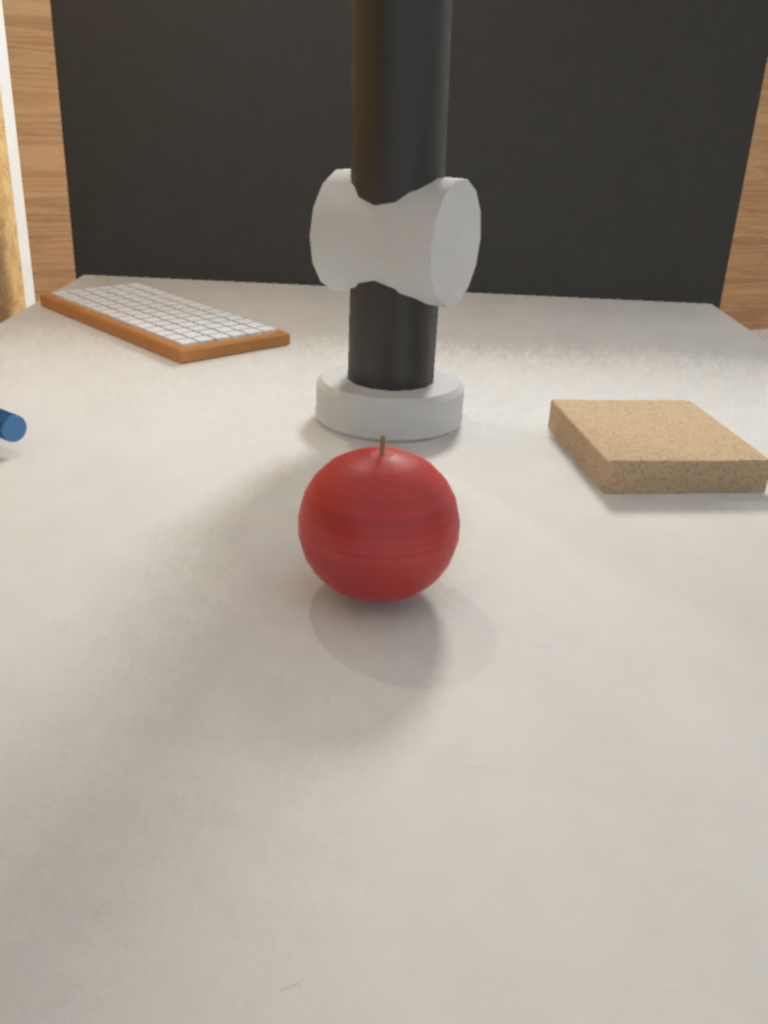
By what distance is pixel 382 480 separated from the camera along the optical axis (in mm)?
450

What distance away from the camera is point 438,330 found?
3.449ft

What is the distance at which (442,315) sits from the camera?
1123mm

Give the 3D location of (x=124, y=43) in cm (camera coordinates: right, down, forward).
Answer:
(-32.0, -57.7, 114.2)

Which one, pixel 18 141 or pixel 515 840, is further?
pixel 18 141

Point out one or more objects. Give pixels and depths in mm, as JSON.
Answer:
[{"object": "keyboard", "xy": [164, 322], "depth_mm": 959}]

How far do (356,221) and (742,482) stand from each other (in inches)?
12.91

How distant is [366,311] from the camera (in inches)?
27.37

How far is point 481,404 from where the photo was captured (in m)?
0.807

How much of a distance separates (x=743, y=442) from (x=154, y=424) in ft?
1.453

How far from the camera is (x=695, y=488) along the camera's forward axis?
64.1 centimetres

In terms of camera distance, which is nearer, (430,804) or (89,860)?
(89,860)

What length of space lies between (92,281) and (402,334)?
67.9cm

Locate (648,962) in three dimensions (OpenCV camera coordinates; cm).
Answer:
(8.3, 14.1, 29.0)

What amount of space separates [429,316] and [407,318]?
20 mm

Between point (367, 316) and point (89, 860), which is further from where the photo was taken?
point (367, 316)

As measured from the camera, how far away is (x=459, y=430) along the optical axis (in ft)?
2.434

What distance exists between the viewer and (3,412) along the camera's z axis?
25.61 inches
